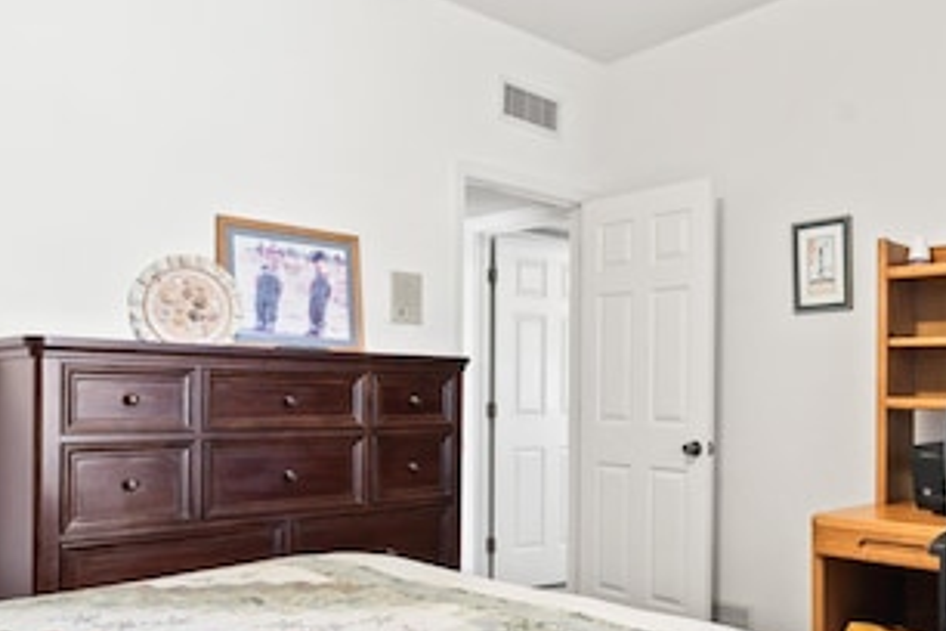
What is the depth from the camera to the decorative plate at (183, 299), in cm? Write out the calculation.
Edges: (127, 300), (238, 301)
Physical span across the line of sight ≈ 36.0 cm
Span in the image = √((238 - 127)² + (301 - 300)²) = 111 px
Focal length ≈ 910 px
Depth = focal length × physical span / span in the image = 910 × 36.0 / 111 = 295.1 cm
